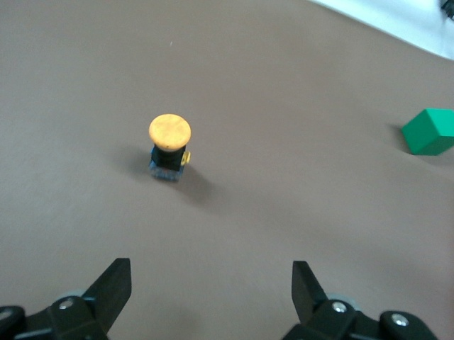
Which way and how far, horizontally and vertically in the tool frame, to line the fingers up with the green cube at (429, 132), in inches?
Move 11.4 inches right and 3.9 inches up.
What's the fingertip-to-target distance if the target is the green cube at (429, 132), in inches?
That's about 15.0 inches.
